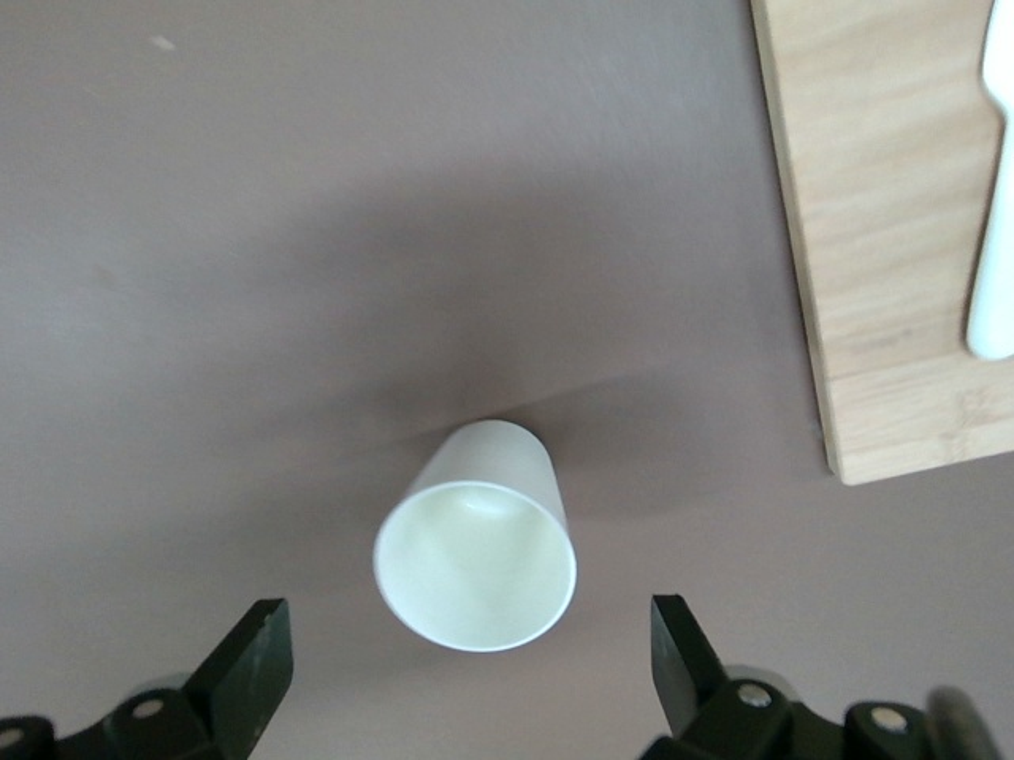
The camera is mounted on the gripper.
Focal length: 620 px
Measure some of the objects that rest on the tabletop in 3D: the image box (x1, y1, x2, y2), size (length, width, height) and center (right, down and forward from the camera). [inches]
1. white cup: [374, 421, 577, 652], [3.0, 3.0, 3.1], [-0.4, 2.4, 10.6] in

